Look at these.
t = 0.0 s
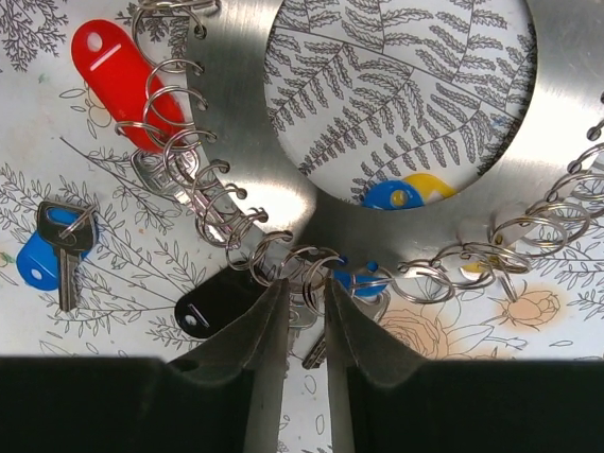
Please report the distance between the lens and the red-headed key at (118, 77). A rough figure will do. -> 15 centimeters.
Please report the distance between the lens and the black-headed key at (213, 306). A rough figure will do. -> 18 centimeters.
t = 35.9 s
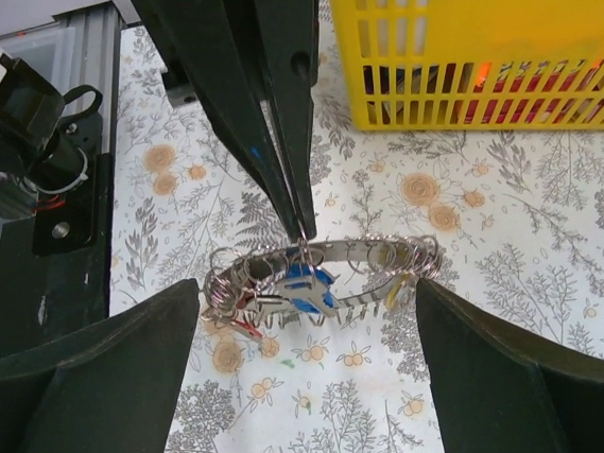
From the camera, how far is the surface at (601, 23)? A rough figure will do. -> 31 centimeters.
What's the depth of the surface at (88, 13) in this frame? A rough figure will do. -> 66 centimeters.
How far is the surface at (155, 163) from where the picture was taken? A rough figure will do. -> 50 centimeters.
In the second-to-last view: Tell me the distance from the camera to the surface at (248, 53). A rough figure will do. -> 14 centimeters.
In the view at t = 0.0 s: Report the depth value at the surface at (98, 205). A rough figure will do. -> 17 centimeters.
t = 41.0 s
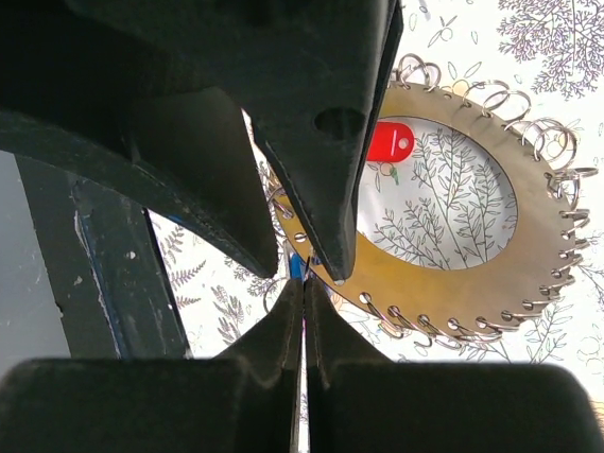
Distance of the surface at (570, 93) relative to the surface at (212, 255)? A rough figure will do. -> 23 centimeters.
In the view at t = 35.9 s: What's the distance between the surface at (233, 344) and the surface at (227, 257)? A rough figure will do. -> 9 centimeters.
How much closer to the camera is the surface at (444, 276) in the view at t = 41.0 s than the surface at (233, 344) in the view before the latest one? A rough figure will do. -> 22 centimeters.
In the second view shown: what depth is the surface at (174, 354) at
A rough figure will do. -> 12 centimeters.
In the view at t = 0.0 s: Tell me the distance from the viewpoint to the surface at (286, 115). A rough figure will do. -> 15 centimeters.
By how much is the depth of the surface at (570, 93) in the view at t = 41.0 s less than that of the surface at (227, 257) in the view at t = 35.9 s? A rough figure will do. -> 22 centimeters.
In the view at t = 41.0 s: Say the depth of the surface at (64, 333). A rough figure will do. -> 36 centimeters.
